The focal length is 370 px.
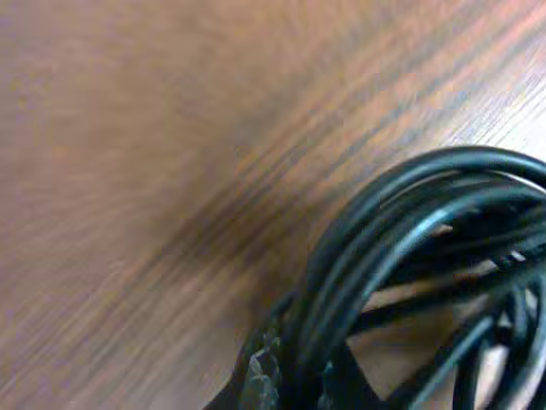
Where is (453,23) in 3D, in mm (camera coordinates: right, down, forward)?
(68, -68, 132)

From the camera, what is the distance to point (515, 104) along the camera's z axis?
129 millimetres

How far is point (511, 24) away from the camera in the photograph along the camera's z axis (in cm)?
13.2

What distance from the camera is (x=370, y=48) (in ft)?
0.43

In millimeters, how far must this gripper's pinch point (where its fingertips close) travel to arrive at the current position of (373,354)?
38

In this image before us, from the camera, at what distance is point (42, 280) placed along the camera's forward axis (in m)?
0.12

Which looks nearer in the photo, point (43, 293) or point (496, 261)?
point (496, 261)

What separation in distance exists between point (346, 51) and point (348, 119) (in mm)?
25

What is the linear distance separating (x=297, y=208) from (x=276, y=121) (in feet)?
0.10

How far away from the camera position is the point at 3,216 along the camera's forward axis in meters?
0.13

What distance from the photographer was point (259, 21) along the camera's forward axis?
13.3cm

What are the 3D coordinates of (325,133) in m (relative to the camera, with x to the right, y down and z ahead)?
(0.019, -0.025, 0.129)

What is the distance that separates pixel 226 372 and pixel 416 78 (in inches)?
4.80

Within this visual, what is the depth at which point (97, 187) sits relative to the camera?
12.8 cm

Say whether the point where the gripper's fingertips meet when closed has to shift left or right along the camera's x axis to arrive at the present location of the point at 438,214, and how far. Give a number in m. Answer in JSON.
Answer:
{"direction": "right", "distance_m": 0.029}

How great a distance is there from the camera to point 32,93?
13.1 centimetres

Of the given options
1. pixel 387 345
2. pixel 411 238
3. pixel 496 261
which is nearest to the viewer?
pixel 411 238

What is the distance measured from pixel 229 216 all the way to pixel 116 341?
5.3 centimetres

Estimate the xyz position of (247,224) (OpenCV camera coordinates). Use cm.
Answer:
(-0.8, 0.7, 12.6)

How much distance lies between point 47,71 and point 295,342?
12.2 centimetres

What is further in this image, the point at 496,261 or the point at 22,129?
the point at 22,129

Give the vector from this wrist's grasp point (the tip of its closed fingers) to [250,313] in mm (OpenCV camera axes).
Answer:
(-15, 2, 29)

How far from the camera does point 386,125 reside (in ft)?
0.42

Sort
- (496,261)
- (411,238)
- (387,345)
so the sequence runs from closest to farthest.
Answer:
(411,238) → (496,261) → (387,345)

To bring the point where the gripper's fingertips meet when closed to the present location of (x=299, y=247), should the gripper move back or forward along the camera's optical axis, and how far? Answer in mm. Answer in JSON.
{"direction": "forward", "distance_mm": 31}

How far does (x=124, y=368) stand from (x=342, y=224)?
8.8cm

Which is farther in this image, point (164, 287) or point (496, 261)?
point (164, 287)
